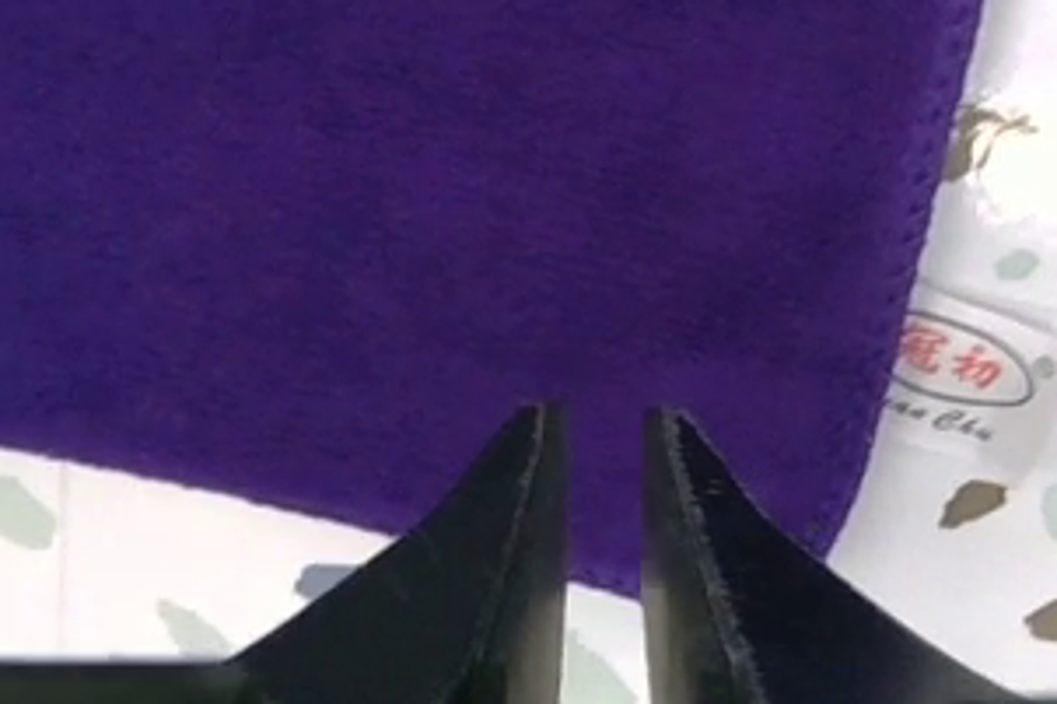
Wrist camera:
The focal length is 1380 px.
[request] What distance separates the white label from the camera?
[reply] 18.7 cm
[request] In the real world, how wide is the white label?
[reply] 2.3 cm
